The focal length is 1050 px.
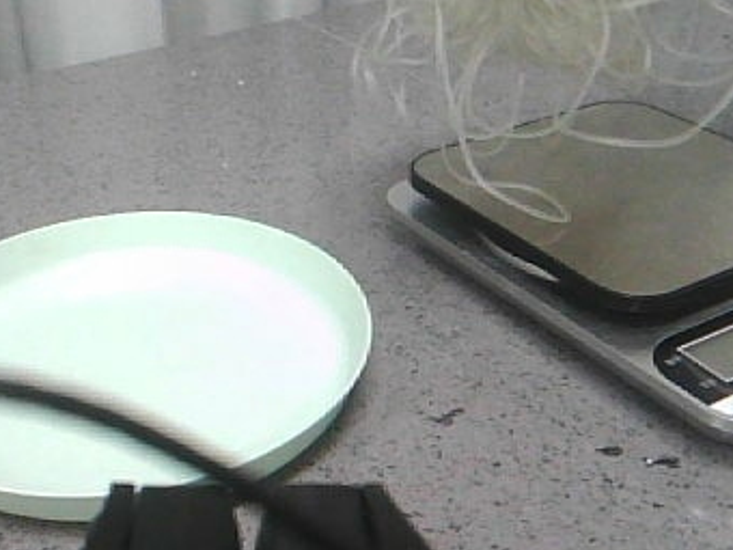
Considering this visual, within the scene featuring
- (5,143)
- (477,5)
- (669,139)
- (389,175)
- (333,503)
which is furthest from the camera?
(5,143)

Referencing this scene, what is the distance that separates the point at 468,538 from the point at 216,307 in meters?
0.155

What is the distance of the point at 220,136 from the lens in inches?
23.40

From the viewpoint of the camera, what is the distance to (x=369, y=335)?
14.88 inches

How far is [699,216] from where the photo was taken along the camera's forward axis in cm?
42.1

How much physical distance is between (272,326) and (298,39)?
0.384 metres

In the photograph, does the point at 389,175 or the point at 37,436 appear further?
the point at 389,175

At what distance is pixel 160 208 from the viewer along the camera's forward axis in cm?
51.5

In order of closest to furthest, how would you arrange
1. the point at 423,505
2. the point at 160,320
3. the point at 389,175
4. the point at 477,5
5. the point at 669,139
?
the point at 423,505 < the point at 477,5 < the point at 160,320 < the point at 669,139 < the point at 389,175

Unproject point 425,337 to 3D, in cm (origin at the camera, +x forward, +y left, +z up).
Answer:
(41.3, -2.3, -2.4)

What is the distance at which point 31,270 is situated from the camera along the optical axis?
0.439 m

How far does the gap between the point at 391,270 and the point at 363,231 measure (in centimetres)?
3.9

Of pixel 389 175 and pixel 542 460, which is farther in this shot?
pixel 389 175

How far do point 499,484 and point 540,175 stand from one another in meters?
0.158

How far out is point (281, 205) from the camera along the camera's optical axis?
51.6cm

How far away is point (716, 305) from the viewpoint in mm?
392

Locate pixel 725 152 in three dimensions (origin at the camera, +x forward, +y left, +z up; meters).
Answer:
(0.473, -0.151, 0.052)

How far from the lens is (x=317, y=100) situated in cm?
64.3

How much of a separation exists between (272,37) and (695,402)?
0.488 meters

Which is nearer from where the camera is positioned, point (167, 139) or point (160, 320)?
point (160, 320)

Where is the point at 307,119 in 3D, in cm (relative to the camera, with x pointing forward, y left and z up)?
(61.5, 3.5, 9.0)

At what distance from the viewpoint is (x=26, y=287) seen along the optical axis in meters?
0.433

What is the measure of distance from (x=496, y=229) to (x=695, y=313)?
0.077m
